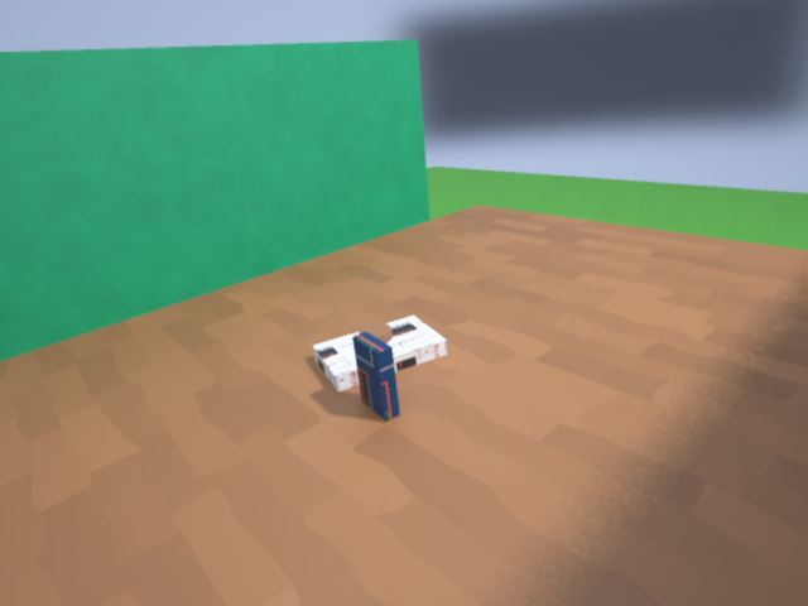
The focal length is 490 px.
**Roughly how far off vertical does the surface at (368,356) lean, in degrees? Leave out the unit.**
1

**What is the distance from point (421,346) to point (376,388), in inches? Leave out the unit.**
3.7

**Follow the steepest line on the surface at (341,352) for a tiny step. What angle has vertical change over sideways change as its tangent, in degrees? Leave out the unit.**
0

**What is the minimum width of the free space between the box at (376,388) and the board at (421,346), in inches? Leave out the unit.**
1.0

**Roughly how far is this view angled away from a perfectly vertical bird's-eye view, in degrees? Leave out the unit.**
66

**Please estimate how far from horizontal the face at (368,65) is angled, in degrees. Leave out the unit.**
90

